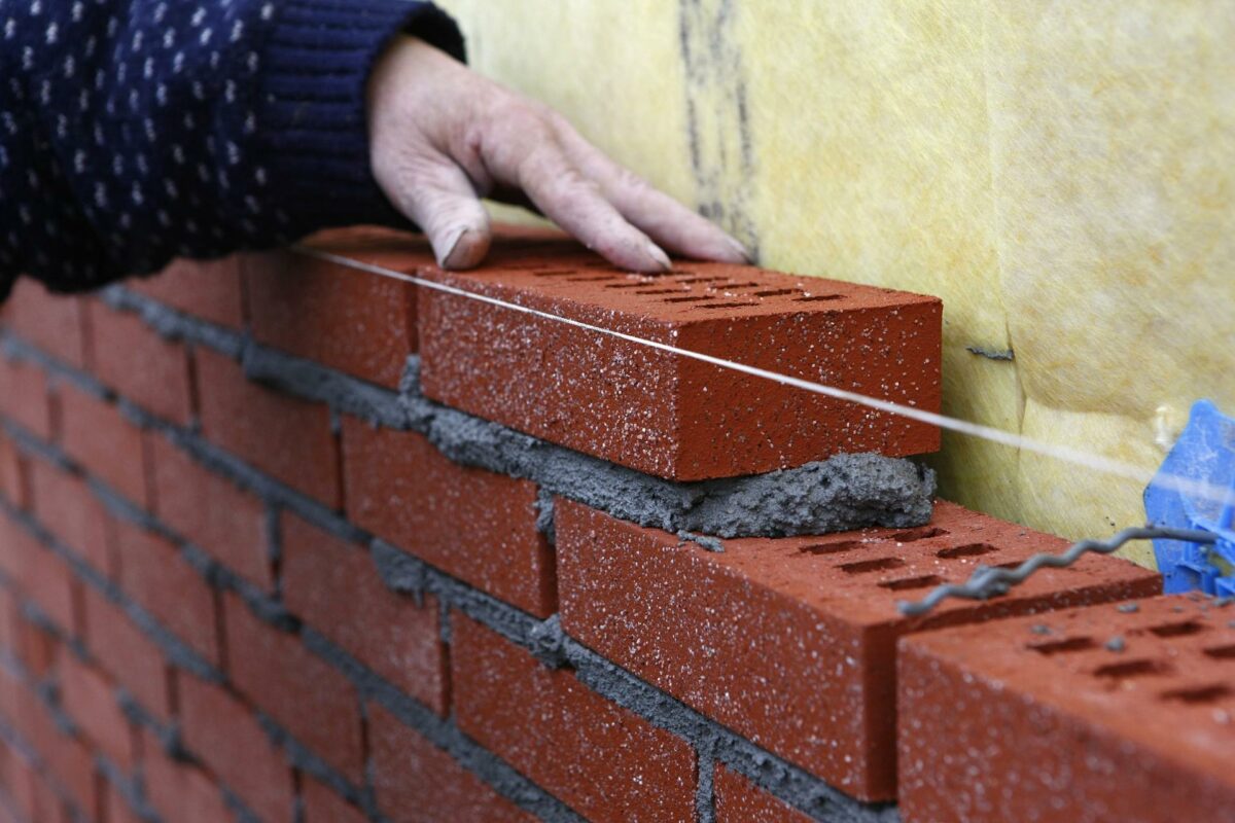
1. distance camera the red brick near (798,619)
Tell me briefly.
Close to 60.5cm.
